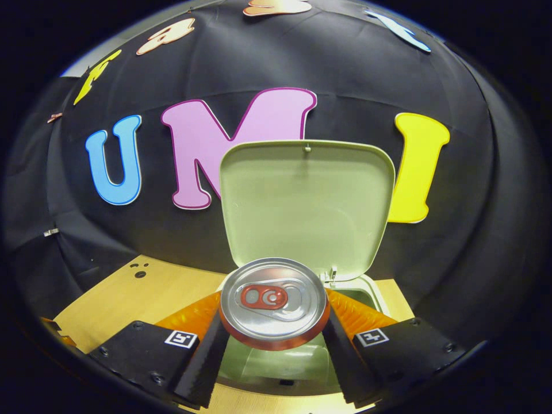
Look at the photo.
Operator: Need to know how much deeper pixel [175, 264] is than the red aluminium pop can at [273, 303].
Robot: 56.9 cm.
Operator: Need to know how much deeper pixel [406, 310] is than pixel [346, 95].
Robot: 7.7 cm.
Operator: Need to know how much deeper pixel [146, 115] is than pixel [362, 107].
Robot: 4.9 cm.
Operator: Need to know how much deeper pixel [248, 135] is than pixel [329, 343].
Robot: 26.7 cm.
